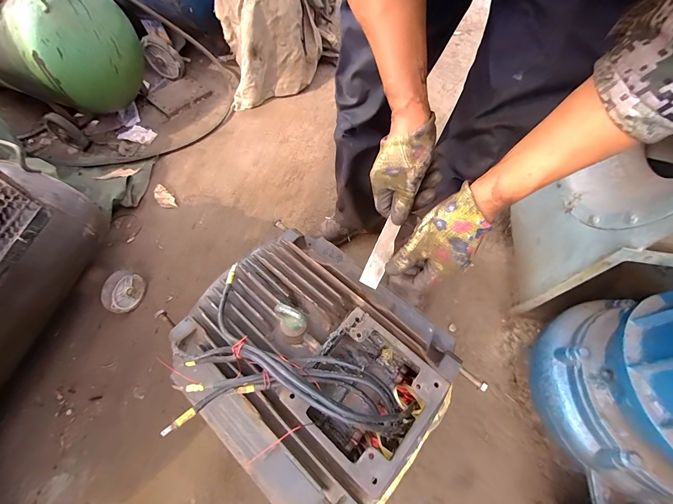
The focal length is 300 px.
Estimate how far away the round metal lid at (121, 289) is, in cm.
82.7
